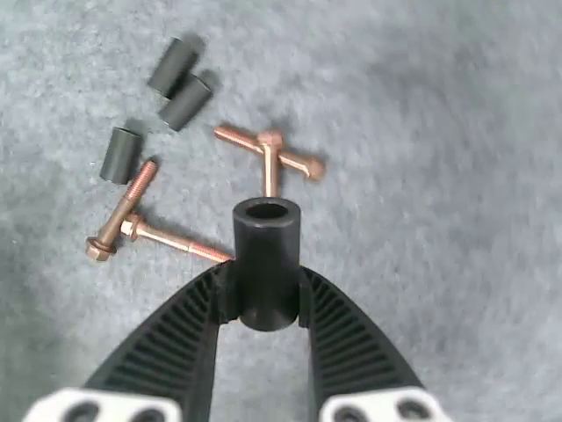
When point (378, 259) and point (265, 239) are compared by distance to the camera, the closer is point (265, 239).
In this image, the depth of point (302, 235) is roughly 10.7 in.
From the lens, point (248, 192) is about 10.6 in away.
The real-world distance between point (264, 396) and point (130, 169) is approximately 7.3 in.
The estimated distance from point (302, 235) to point (265, 239) is 6.4 in.
The z-distance from the camera to point (94, 341) is 11.2 in.
The picture puts point (264, 396) at a depth of 11.1 in.
Point (130, 169) lies at roughly 10.5 in from the camera.
